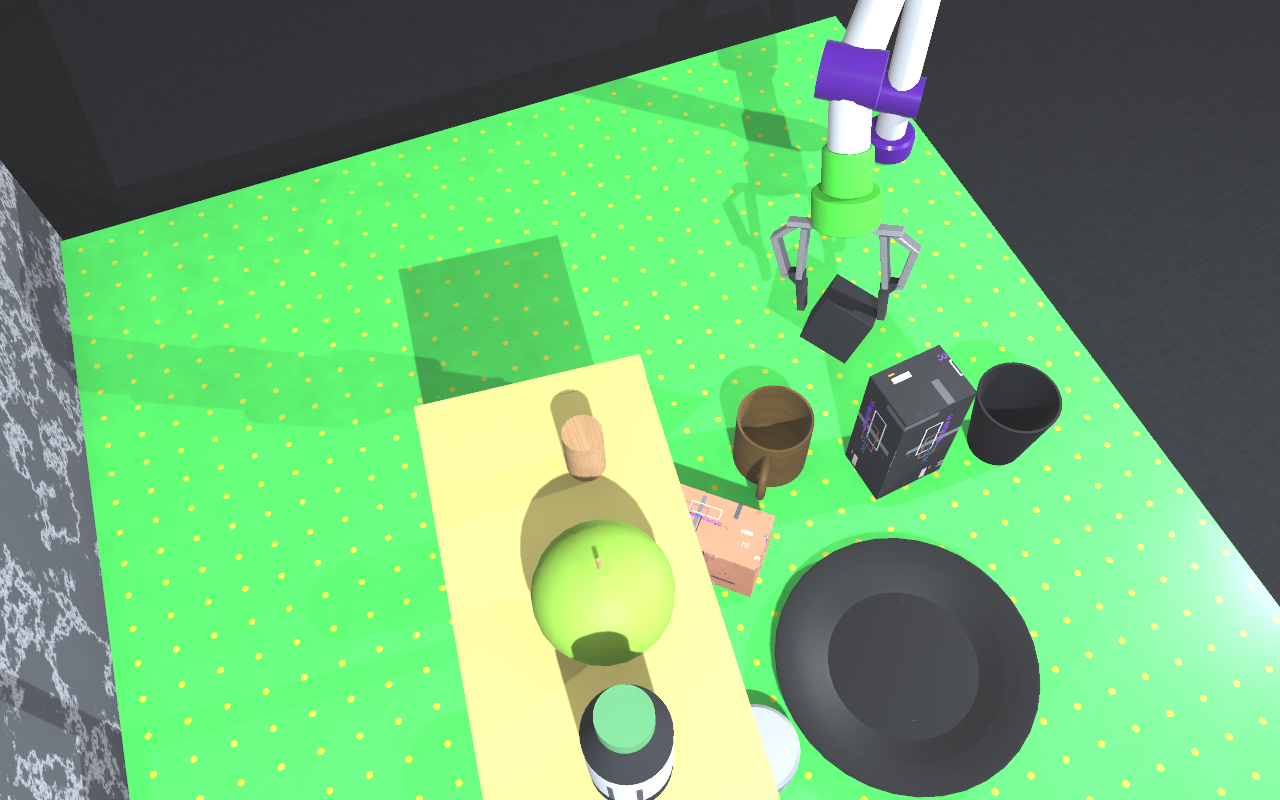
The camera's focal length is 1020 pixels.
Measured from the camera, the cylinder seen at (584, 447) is 64 centimetres away.
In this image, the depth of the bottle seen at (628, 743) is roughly 48 centimetres.
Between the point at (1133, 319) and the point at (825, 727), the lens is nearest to the point at (825, 727).
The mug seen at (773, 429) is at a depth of 121 centimetres.
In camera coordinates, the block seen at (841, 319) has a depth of 108 centimetres.
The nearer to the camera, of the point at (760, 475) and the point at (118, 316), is the point at (760, 475).
